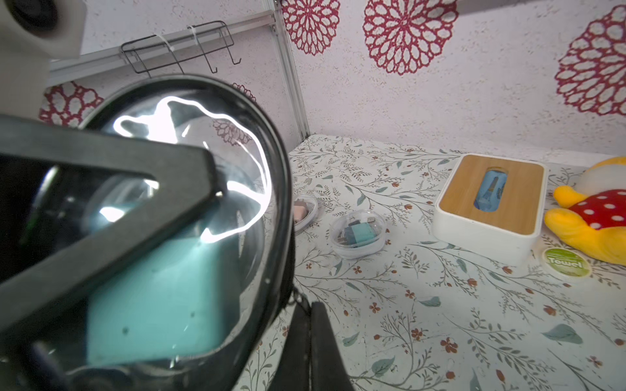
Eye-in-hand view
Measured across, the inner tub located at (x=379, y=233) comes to 106 mm.
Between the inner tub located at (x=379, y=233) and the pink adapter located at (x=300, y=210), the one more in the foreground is the inner tub.
